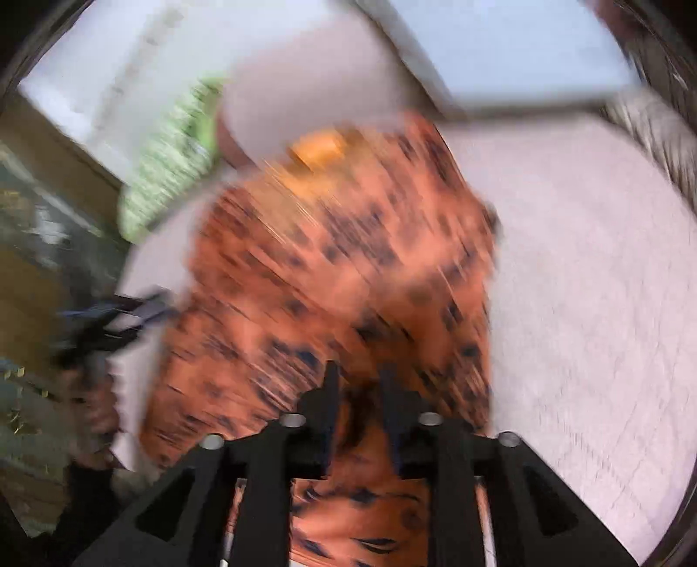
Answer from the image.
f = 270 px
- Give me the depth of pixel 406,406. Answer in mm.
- 86 mm
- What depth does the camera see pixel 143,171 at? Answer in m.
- 0.584 m
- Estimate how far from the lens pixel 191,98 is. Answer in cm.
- 50.9 cm
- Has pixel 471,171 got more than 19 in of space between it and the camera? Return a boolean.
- false
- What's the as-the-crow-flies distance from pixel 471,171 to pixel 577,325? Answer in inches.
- 8.5 in
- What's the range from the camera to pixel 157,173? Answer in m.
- 0.560 m
